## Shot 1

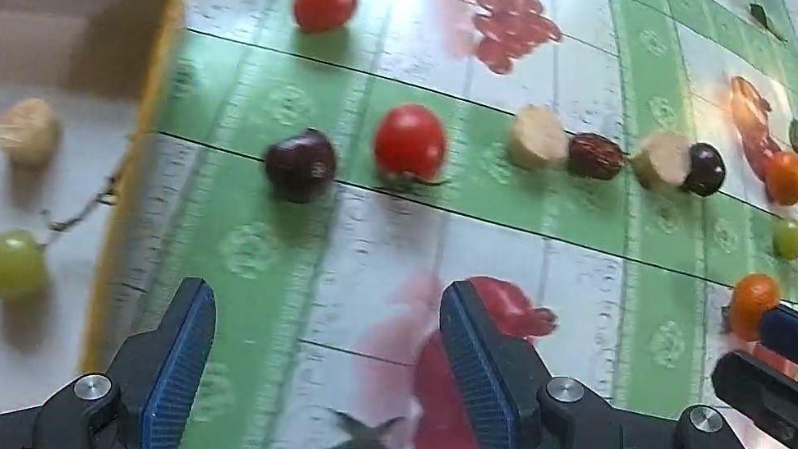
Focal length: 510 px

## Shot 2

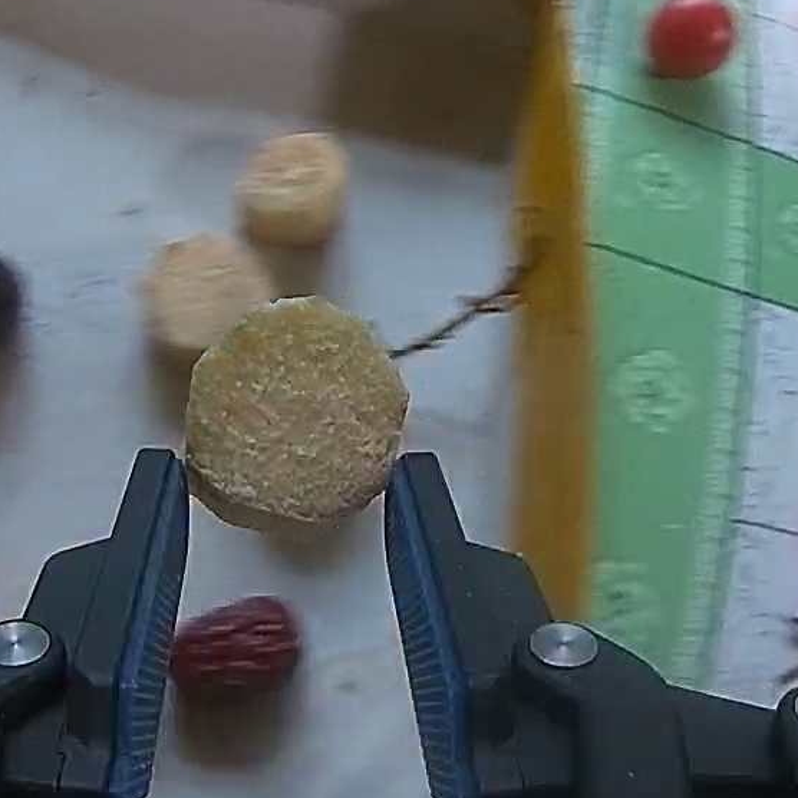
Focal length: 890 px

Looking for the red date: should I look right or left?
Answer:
left
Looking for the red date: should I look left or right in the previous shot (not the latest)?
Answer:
right
